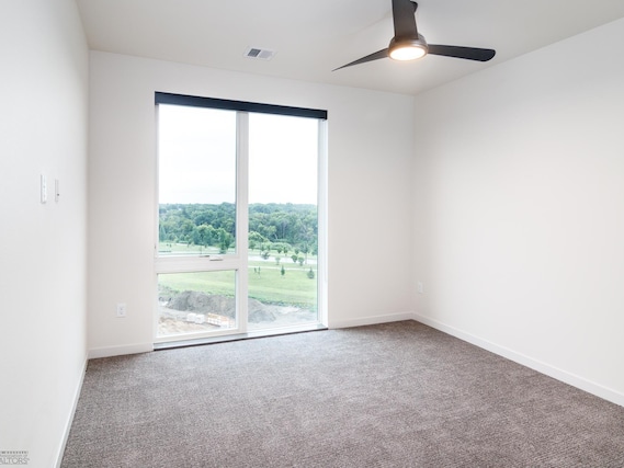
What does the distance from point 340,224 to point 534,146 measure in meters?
2.02

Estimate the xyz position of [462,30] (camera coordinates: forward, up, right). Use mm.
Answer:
(3103, 1525, 1123)

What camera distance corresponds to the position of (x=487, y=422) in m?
2.57

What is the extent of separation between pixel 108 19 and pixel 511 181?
3.48 metres

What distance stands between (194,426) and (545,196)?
313 centimetres

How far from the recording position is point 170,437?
239 centimetres

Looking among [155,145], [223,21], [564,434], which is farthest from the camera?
[155,145]

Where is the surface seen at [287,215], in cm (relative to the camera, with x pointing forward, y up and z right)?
(454, 20, -26)

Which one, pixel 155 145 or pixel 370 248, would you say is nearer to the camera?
pixel 155 145

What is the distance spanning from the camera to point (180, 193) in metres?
4.06

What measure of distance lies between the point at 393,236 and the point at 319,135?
4.74 ft

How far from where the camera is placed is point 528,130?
353cm

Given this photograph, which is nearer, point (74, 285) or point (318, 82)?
point (74, 285)

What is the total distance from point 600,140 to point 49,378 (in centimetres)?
370

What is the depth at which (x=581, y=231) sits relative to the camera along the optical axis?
3.12 meters

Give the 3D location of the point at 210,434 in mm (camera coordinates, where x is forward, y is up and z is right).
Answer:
(2432, -1172, -595)

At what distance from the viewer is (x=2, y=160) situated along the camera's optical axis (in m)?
1.23

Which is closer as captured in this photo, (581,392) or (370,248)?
(581,392)

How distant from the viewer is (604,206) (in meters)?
2.96

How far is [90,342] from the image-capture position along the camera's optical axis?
3617mm

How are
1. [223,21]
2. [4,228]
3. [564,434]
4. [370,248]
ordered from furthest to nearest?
[370,248] > [223,21] > [564,434] > [4,228]

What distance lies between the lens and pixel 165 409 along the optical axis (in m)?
2.72

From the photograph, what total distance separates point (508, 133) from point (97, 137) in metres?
3.62
